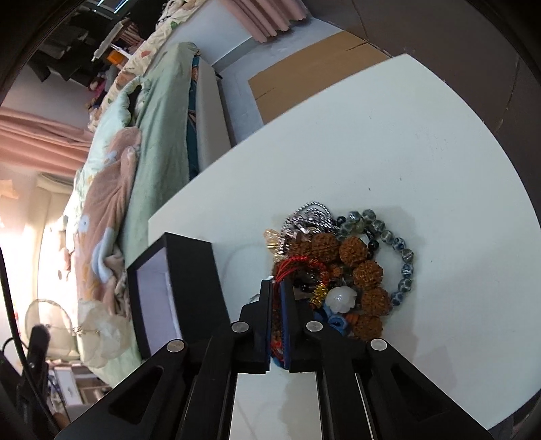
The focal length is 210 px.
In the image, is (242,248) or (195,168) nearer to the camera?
(242,248)

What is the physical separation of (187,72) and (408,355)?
3.615 feet

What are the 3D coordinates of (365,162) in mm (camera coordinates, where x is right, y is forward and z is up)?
(69, 141, 53)

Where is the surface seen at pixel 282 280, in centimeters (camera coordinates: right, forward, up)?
(0.5, 11.8, -2.8)

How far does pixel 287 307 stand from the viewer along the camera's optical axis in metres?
0.090

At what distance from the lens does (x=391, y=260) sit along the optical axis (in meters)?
0.121

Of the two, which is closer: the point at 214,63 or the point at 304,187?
the point at 304,187

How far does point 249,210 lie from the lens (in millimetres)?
191

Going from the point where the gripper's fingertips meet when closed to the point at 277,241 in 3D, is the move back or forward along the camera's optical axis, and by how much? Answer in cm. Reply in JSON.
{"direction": "forward", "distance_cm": 2.0}

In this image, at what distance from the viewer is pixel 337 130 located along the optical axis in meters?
0.157

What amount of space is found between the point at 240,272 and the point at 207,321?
53mm

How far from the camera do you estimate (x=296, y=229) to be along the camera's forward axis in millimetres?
144

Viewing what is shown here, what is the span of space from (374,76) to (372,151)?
0.092 meters

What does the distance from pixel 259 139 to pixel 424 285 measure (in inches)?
7.78

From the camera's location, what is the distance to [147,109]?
546mm

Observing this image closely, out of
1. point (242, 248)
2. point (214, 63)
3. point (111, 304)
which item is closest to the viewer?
point (242, 248)

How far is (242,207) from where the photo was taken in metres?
0.197

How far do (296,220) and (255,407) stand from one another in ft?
0.580

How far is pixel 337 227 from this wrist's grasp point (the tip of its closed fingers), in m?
0.059

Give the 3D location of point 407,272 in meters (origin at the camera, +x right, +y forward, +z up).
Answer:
(0.084, 0.110, -0.025)

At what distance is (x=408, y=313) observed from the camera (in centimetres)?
10.7

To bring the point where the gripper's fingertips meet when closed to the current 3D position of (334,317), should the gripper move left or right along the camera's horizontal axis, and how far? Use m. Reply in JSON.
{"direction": "right", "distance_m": 0.036}

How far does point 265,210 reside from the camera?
18.1cm

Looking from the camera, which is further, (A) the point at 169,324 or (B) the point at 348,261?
(A) the point at 169,324

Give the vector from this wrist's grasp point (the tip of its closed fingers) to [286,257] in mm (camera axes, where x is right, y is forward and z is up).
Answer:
(7, 10, 20)

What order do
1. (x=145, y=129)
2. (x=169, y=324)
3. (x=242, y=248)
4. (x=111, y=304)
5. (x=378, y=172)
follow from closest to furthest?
(x=378, y=172) < (x=242, y=248) < (x=169, y=324) < (x=111, y=304) < (x=145, y=129)

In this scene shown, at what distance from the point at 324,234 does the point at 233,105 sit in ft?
3.682
